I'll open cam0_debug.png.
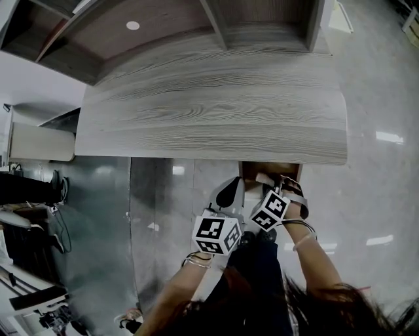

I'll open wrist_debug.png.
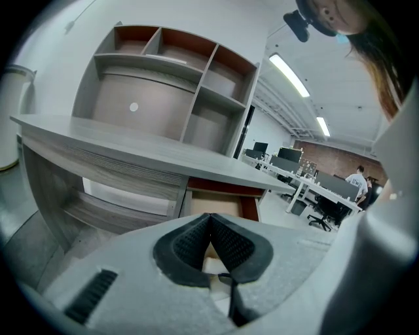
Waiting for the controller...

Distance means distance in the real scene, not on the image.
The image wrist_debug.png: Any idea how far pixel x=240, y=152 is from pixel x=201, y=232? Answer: 156.9 inches
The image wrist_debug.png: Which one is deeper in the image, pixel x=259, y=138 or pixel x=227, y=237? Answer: pixel x=259, y=138
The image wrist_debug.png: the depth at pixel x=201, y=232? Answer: 3.3 inches
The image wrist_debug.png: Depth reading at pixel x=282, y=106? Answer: 102.8 inches
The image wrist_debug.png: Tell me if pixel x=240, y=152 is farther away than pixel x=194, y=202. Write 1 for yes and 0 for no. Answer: 1
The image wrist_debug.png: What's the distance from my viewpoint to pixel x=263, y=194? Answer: 9.8 inches
